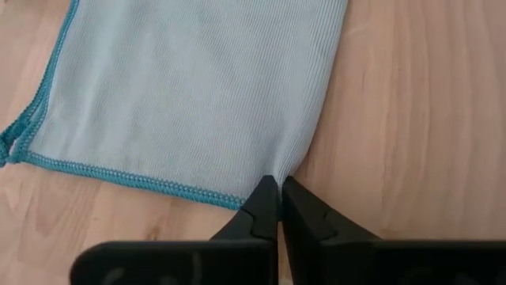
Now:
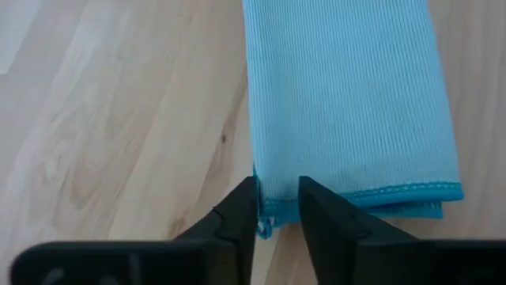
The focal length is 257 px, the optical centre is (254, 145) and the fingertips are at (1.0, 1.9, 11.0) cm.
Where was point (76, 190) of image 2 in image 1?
[41, 217]
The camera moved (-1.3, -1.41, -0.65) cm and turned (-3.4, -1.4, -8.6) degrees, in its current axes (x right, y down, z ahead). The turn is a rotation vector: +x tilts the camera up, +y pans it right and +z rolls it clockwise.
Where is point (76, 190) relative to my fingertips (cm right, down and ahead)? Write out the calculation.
Same point in image 1: (41, 217)
Lens distortion: small
Corrected for the turn = (41, 217) rotated by (3.4, 1.4, 8.6) degrees = (47, 169)
Parallax in x = 47 − 76 = -29 px
Pixels from centre = 47 − 254 = -207 px
Depth = (focal length × move right − pixels from centre × move ahead) ÷ parallax = (257 × (-1.3) − (-207) × (-0.65)) ÷ (-29) = (-334.1 − 134.55) ÷ (-29) = -468.65 ÷ (-29) = 16.2 cm
Right of the camera ≈ -11.4 cm
Down from the camera ≈ 2.9 cm
Offset = (right, down, depth) − fingertips = (-11.4, 2.9, 16.2) − (1.0, 1.9, 11.0) = (-12.4, 1.0, 5.2) cm
Would closing now pinch that exact spot? no
